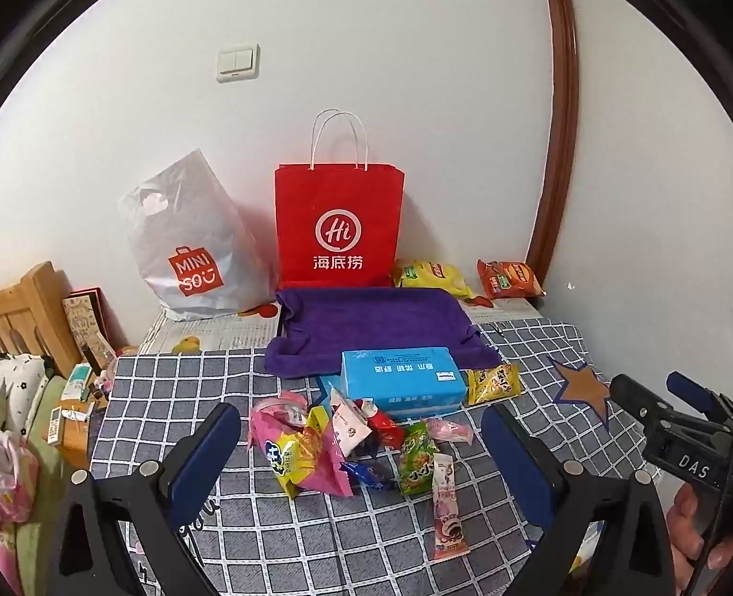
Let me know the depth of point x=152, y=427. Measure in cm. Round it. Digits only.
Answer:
29
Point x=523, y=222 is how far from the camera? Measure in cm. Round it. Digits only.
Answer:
70
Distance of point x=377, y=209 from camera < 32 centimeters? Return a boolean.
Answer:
False
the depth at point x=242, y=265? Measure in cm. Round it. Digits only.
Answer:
49
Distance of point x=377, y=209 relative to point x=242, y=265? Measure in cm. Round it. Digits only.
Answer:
26
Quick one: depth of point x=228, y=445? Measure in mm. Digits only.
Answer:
83
